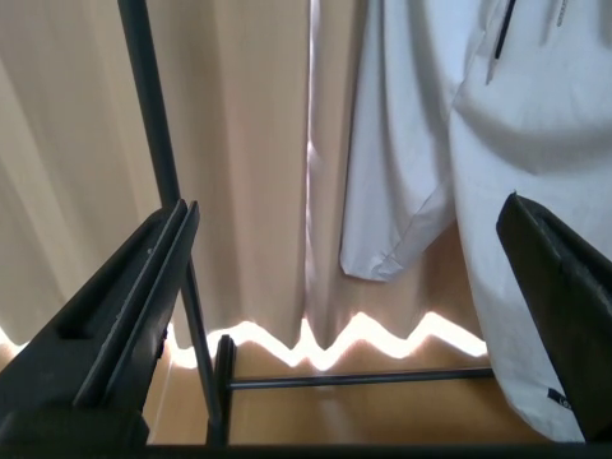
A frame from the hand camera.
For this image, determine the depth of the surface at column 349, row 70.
Roughly 20.8 inches
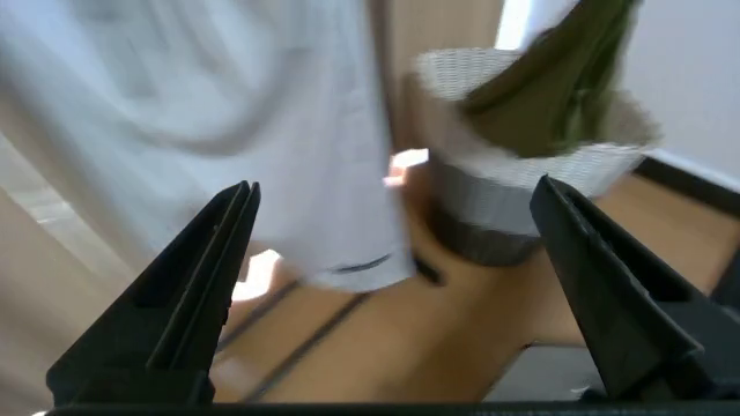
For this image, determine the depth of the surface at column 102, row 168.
Roughly 21.3 inches
